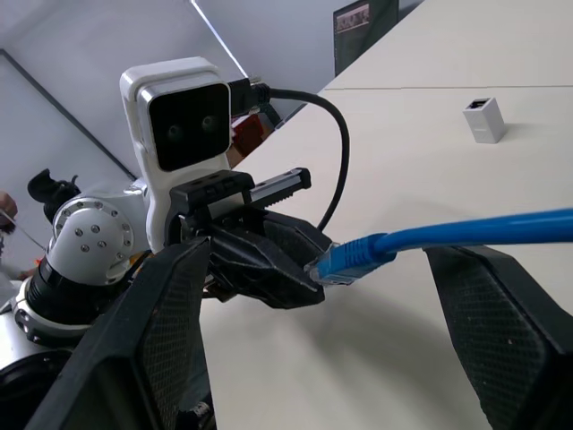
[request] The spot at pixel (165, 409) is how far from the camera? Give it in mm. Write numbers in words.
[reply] sixty-five millimetres
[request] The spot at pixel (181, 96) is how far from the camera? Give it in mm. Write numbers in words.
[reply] one hundred fifty-six millimetres
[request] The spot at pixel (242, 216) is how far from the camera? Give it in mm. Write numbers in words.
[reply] one hundred eighty-one millimetres
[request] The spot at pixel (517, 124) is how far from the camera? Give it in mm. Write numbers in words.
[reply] three hundred millimetres
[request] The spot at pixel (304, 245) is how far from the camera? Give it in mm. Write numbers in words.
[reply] one hundred thirty-three millimetres
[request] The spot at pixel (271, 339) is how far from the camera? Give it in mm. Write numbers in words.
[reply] two hundred ninety-two millimetres
